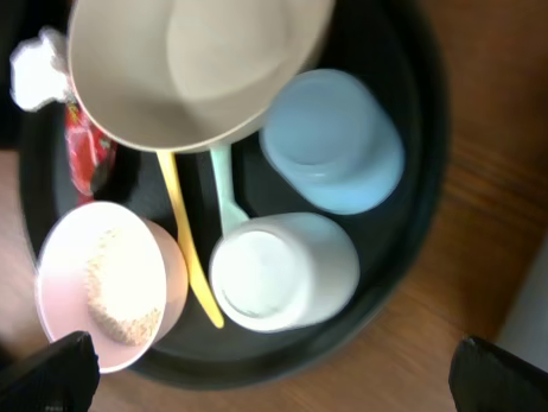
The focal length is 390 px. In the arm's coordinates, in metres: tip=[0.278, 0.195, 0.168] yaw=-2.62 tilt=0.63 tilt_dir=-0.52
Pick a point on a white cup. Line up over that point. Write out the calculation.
White cup: at (284, 268)
Going straight down, the gripper lands at: (363, 291)
Error right in the picture ≈ -0.028 m
Error up in the picture ≈ 0.017 m
Picture right, in the arm's axes = (cos(yaw), sin(yaw)) = (cos(-2.62), sin(-2.62)) = (-0.867, -0.498)
Picture up, in the arm's axes = (-sin(yaw), cos(yaw)) = (0.498, -0.867)
Move = error right · picture right + error up · picture up = -0.028 · (-0.867, -0.498) + 0.017 · (0.498, -0.867) = (0.033, -0.001) m
New position = tip + move = (0.278, 0.195) + (0.033, -0.001) = (0.311, 0.194) m
Distance to move = √(0.033² + (-0.001)²) = 0.033 m
Lined up already (within 0.02 m)? 0.033 ≥ 0.02, so no
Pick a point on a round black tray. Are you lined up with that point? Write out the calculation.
Round black tray: at (381, 48)
Going straight down, the gripper lands at: (363, 291)
Error right in the picture ≈ 0.015 m
Error up in the picture ≈ 0.166 m
Picture right, in the arm's axes = (cos(yaw), sin(yaw)) = (cos(-2.62), sin(-2.62)) = (-0.867, -0.498)
Picture up, in the arm's axes = (-sin(yaw), cos(yaw)) = (0.498, -0.867)
Move = error right · picture right + error up · picture up = 0.015 · (-0.867, -0.498) + 0.166 · (0.498, -0.867) = (0.070, -0.151) m
New position = tip + move = (0.278, 0.195) + (0.070, -0.151) = (0.348, 0.044) m
Distance to move = √(0.070² + (-0.151)²) = 0.166 m
Lined up (within 0.02 m)? 0.166 ≥ 0.02, so no
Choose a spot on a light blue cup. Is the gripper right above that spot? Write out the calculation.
Light blue cup: at (331, 143)
Going straight down, the gripper lands at: (363, 291)
Error right in the picture ≈ -0.004 m
Error up in the picture ≈ 0.077 m
Picture right, in the arm's axes = (cos(yaw), sin(yaw)) = (cos(-2.62), sin(-2.62)) = (-0.867, -0.498)
Picture up, in the arm's axes = (-sin(yaw), cos(yaw)) = (0.498, -0.867)
Move = error right · picture right + error up · picture up = -0.004 · (-0.867, -0.498) + 0.077 · (0.498, -0.867) = (0.042, -0.065) m
New position = tip + move = (0.278, 0.195) + (0.042, -0.065) = (0.320, 0.130) m
Distance to move = √(0.042² + (-0.065)²) = 0.077 m
Lined up (within 0.02 m)? 0.077 ≥ 0.02, so no
